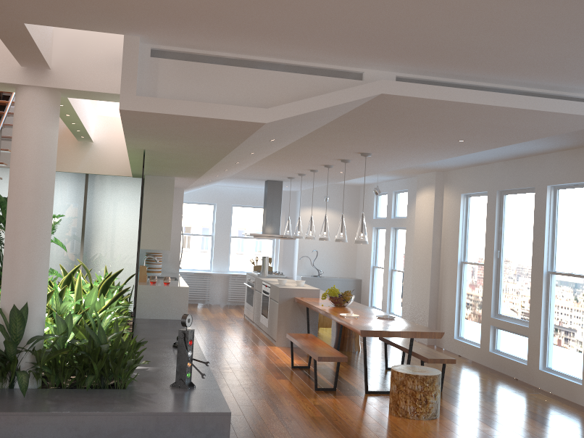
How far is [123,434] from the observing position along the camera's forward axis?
4200mm

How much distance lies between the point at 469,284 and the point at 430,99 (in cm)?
564

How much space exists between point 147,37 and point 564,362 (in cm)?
580

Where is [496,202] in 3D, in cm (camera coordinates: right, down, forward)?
(271, -22, 859)

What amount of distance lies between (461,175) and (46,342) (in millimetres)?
6498

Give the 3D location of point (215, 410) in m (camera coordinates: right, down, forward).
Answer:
(-0.52, 1.30, 4.39)

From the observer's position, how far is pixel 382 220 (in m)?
12.5

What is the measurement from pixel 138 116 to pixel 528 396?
532 centimetres

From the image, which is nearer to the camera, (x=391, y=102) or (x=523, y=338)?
(x=391, y=102)

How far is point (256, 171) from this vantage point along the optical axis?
9871mm

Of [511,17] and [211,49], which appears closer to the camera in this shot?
[511,17]

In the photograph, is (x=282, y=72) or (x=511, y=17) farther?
(x=282, y=72)

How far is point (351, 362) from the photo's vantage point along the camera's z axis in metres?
8.30

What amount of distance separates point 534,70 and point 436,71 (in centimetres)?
59

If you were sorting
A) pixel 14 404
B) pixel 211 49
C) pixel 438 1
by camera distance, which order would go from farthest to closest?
1. pixel 14 404
2. pixel 211 49
3. pixel 438 1

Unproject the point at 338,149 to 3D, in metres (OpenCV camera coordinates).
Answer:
(0.49, -0.74, 6.87)

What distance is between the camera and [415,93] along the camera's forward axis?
4.15 meters

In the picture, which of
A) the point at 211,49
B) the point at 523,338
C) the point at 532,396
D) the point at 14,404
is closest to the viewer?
the point at 211,49

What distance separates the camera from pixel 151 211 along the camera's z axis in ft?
27.8

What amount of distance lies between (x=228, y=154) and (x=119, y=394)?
2.20 meters

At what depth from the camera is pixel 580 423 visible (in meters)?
6.04

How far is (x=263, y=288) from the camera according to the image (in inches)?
403

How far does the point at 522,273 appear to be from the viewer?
26.4 ft
